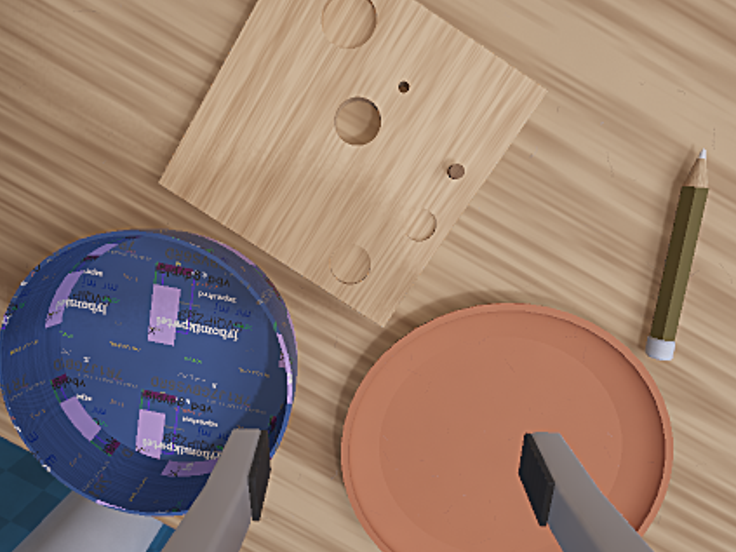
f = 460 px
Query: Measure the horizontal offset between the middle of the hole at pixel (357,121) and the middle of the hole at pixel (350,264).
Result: About 6.4 centimetres.
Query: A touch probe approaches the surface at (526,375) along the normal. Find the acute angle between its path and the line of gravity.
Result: About 0°.
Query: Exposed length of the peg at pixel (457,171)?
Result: About 0.7 centimetres.
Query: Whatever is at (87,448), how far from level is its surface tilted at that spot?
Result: About 83°.
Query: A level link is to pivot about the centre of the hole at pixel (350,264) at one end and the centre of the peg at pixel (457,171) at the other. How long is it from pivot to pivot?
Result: About 6.3 centimetres.
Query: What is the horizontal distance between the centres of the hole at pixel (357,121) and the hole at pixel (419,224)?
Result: About 5.4 centimetres.
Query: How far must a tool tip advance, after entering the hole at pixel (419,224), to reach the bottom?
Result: About 0.3 centimetres.
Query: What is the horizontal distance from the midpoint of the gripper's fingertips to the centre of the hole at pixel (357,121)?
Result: About 10.3 centimetres.
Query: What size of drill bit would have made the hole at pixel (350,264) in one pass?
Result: About 1.9 centimetres.
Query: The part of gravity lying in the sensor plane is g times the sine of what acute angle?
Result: About 12°.
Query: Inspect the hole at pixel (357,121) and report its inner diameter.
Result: About 2.1 centimetres.
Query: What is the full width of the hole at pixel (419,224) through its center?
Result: About 1.5 centimetres.
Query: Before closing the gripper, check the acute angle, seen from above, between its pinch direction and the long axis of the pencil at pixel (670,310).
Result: About 85°.
